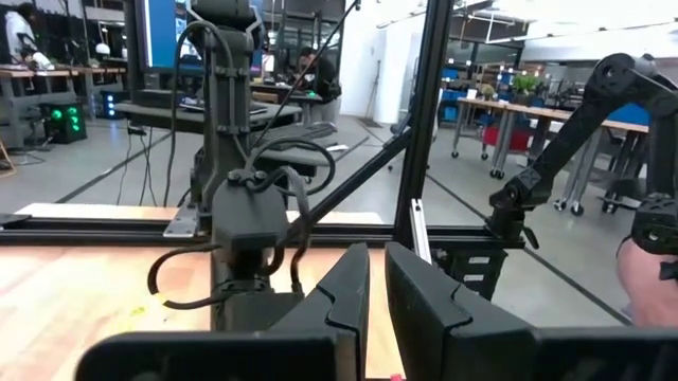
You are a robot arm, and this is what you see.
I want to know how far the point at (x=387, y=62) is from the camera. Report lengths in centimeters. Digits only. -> 532.1
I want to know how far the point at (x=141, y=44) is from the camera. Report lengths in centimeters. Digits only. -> 104.1
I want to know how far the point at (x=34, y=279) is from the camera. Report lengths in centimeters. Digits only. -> 47.5
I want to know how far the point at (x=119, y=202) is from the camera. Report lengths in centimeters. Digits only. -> 276.2
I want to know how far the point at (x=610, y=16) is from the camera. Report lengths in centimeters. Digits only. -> 451.6
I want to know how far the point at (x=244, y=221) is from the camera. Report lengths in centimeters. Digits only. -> 27.0
